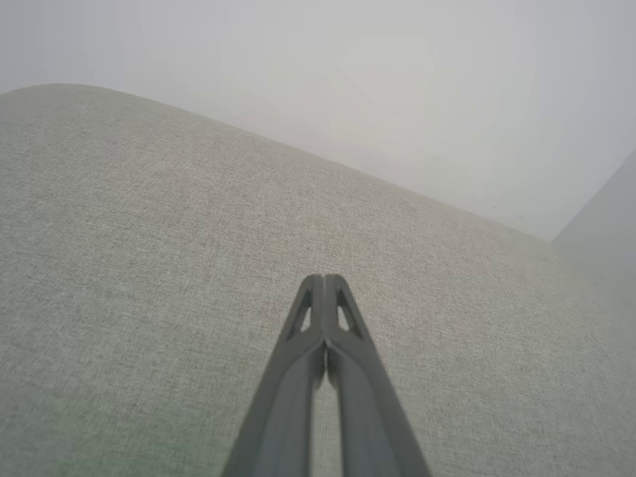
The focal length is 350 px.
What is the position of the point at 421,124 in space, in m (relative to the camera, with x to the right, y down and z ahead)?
(0.181, -0.201, 0.599)

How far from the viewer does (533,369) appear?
0.257m

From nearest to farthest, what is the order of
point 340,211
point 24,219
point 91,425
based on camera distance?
point 91,425 < point 24,219 < point 340,211

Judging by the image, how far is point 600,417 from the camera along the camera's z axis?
0.244m

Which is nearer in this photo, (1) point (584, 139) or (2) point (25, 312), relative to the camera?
(2) point (25, 312)

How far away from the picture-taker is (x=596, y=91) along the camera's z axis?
545 millimetres

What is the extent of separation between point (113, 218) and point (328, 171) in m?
0.234

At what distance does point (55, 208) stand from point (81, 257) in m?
0.054

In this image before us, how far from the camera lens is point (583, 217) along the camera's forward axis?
69.0cm

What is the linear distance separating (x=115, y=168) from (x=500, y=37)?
21.89 inches

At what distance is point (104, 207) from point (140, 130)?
13.9 centimetres

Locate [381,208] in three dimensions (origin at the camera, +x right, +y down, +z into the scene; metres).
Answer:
(0.067, -0.033, 0.371)

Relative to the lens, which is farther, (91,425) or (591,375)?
(591,375)

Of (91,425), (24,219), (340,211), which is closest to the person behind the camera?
(91,425)

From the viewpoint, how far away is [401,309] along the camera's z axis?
25.8 centimetres

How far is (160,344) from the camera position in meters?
0.189

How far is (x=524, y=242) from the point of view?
1.421ft

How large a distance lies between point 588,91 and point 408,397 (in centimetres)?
61.9

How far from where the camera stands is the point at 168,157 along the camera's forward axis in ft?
1.067

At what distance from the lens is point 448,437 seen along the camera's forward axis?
200mm

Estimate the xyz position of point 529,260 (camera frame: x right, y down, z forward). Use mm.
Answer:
(241, 25, 392)

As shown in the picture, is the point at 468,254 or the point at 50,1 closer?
the point at 468,254

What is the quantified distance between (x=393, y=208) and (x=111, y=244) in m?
0.266
